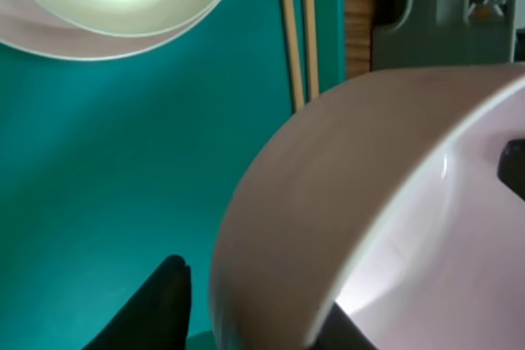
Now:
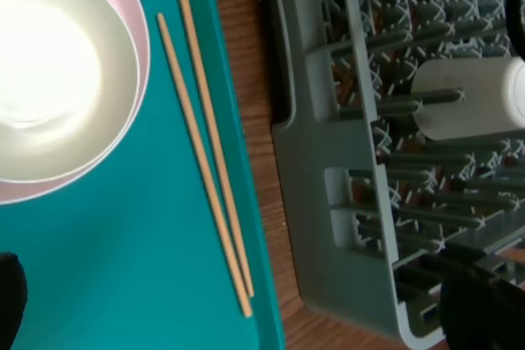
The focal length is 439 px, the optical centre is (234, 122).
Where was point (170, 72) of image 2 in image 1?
out of view
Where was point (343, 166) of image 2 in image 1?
hidden
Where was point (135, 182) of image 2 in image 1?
[218, 65]
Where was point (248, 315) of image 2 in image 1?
hidden
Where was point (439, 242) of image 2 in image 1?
out of view
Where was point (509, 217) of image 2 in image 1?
out of view
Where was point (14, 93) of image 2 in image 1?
out of view
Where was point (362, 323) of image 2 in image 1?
hidden
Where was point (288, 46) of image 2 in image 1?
out of view
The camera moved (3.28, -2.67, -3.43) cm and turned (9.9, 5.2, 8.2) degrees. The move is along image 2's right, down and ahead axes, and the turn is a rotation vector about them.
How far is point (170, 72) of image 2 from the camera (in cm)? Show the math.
In image 1: out of view, so can't triangulate
Depth: about 31.9 cm
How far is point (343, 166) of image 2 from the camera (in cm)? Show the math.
In image 1: hidden, so can't triangulate
Depth: about 30.4 cm
